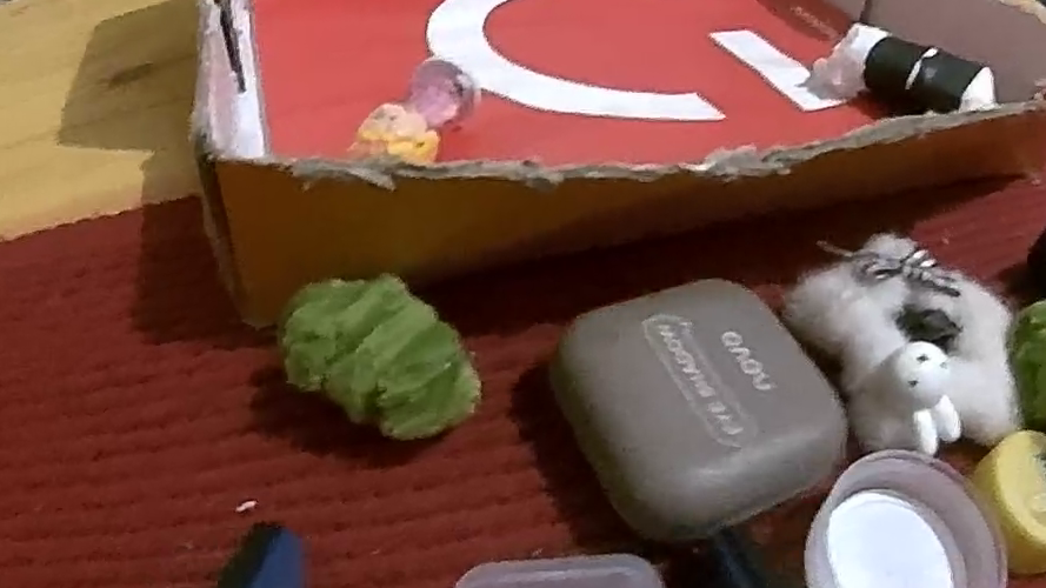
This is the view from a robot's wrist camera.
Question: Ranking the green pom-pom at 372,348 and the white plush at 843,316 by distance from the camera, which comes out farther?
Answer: The white plush.

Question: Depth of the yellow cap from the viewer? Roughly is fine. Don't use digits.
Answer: Five inches.

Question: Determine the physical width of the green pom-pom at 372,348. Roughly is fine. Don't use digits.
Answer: One inch.

